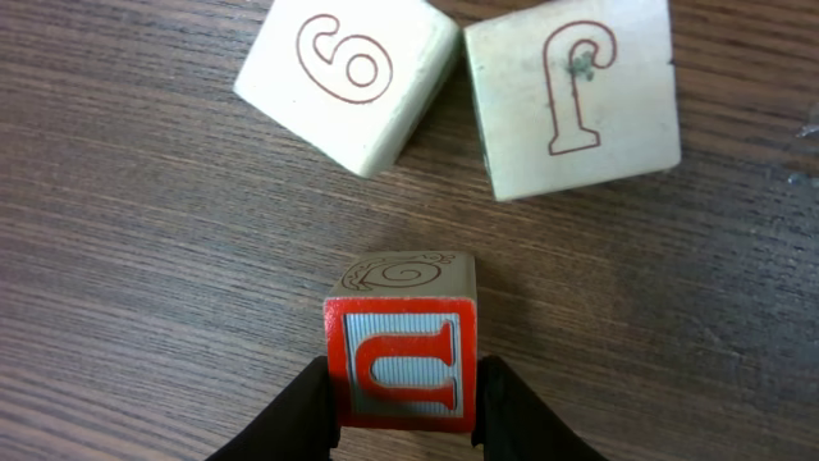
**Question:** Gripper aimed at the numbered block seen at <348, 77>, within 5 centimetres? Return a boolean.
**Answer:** False

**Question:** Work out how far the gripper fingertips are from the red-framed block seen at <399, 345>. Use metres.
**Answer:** ~0.02 metres.

